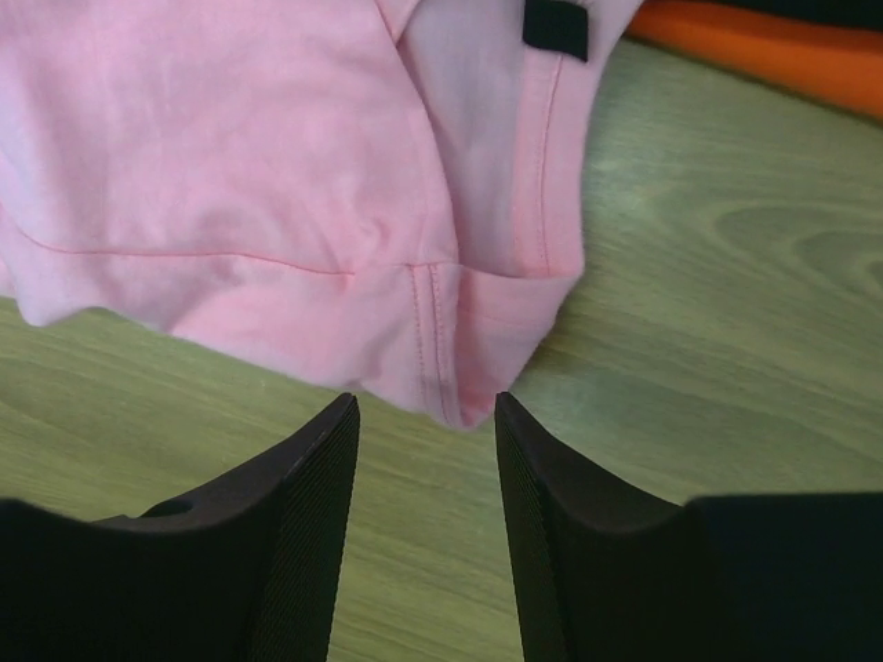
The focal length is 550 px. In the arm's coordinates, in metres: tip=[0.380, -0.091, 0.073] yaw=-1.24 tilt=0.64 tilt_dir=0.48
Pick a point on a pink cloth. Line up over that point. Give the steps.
Pink cloth: pixel (323, 192)
Spot straight below the gripper: (439, 371)
Offset right in the image ≈ -0.037 m
Offset up in the image ≈ 0.057 m
Image right, in the arm's axes = (cos(yaw), sin(yaw)) = (cos(-1.24), sin(-1.24)) = (0.325, -0.946)
Image up, in the arm's axes = (-sin(yaw), cos(yaw)) = (0.946, 0.325)
Move = offset right * image right + offset up * image up = -0.037 * (0.325, -0.946) + 0.057 * (0.946, 0.325) = (0.042, 0.054) m
New position = tip + move = (0.380, -0.091) + (0.042, 0.054) = (0.422, -0.037) m
Length of the move = sqrt(0.042^2 + 0.054^2) = 0.068 m
Already lined up (within 0.02 m)? 0.068 >= 0.02, so no
